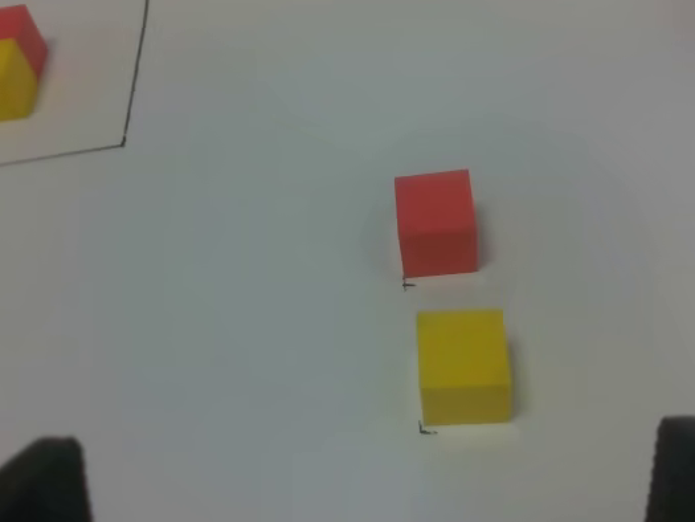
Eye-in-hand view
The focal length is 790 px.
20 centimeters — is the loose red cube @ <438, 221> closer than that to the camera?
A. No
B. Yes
A.
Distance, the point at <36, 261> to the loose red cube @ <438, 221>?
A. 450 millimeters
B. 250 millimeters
B.
